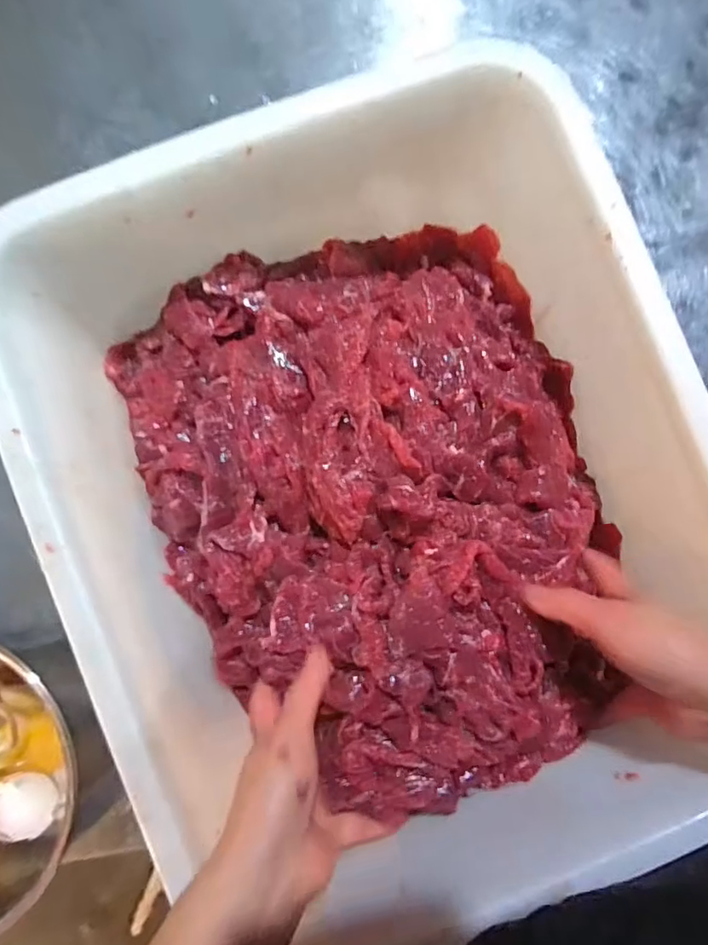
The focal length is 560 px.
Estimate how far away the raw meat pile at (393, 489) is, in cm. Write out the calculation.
Endpoints: (240, 253), (412, 818)
Physical size: about 40.2 cm
Size in the image = sqrt((412 - 240)^2 + (818 - 253)^2) = 591 px
Depth = focal length * physical size / size in the image = 560 * 40.2 / 591 = 38.1 cm
